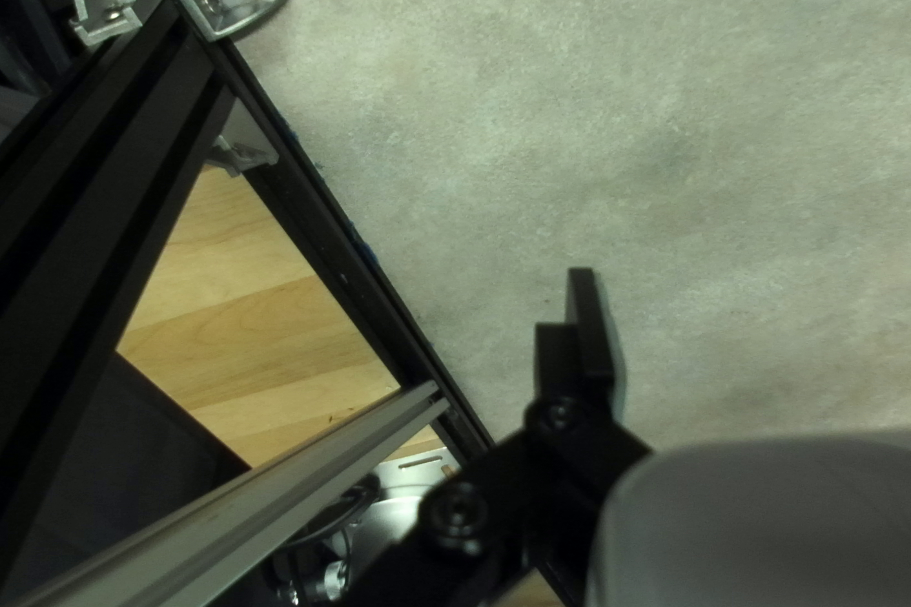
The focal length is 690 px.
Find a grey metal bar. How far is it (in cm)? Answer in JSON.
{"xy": [160, 574], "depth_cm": 16.3}
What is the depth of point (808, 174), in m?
0.319
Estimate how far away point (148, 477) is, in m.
0.629
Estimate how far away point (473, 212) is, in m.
0.322
